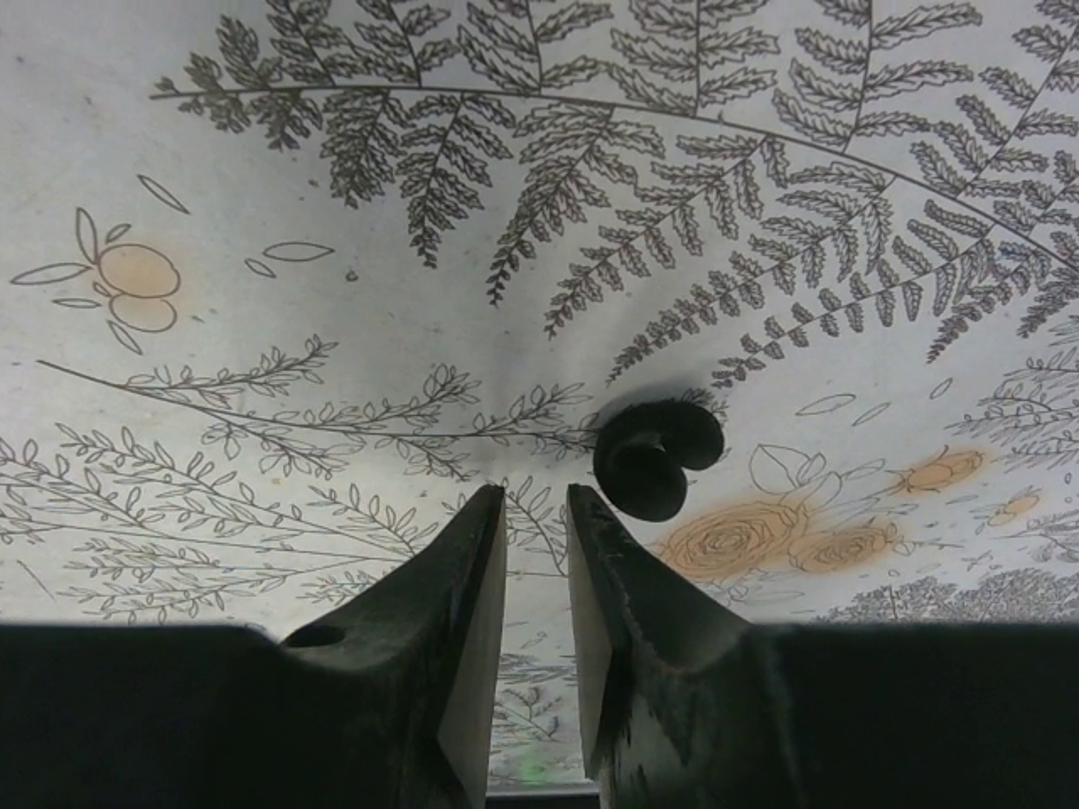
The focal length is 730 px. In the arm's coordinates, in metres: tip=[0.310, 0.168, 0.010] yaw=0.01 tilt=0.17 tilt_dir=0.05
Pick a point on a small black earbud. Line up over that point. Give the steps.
Small black earbud: pixel (660, 439)
Going straight down, the gripper lands at: (529, 471)
Offset right in the image: about 0.026 m
Offset up in the image: about 0.010 m
Image right, in the arm's axes = (cos(yaw), sin(yaw)) = (cos(0.01), sin(0.01)) = (1.000, 0.010)
Image up, in the arm's axes = (-sin(yaw), cos(yaw)) = (-0.010, 1.000)
Move = offset right * image right + offset up * image up = 0.026 * (1.000, 0.010) + 0.010 * (-0.010, 1.000) = (0.026, 0.010) m
New position = tip + move = (0.310, 0.168) + (0.026, 0.010) = (0.336, 0.178) m
Length of the move = sqrt(0.026^2 + 0.010^2) = 0.028 m
Already lined up (within 0.02 m)? 0.028 >= 0.02, so no
